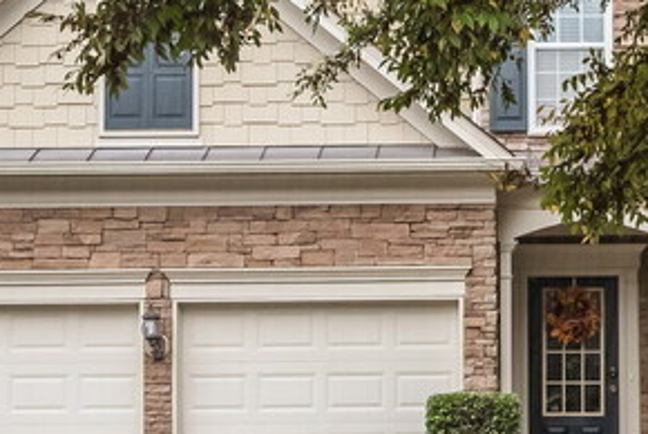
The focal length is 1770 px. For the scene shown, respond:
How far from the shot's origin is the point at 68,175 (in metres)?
15.8

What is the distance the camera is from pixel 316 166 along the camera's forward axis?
1554cm

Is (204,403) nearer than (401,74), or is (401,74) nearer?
(401,74)

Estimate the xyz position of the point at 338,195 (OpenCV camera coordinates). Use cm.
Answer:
(13, -19, 1588)

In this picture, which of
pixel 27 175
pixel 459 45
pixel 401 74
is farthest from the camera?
pixel 27 175

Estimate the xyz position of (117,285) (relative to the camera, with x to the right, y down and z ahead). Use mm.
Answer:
(-1842, 605, 16055)

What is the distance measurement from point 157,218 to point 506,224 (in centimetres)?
319

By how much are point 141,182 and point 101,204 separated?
1.43 ft

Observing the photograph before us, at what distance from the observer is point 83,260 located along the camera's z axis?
16069 millimetres

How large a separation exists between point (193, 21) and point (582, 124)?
3054 millimetres

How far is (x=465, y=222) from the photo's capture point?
15789 mm

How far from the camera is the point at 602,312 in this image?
1782 cm

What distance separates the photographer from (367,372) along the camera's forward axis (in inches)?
631

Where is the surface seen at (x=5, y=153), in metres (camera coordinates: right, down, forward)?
(-2.85, -0.58, 16.12)

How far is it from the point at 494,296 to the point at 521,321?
7.27 feet

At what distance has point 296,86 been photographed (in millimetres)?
15947

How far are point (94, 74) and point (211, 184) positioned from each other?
24.8 feet

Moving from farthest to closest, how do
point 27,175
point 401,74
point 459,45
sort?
point 27,175 > point 401,74 > point 459,45

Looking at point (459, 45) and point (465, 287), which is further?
point (465, 287)

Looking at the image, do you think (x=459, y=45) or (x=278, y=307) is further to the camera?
(x=278, y=307)

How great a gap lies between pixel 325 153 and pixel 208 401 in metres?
2.46

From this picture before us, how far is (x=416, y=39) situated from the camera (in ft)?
27.4

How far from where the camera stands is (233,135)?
52.9 feet
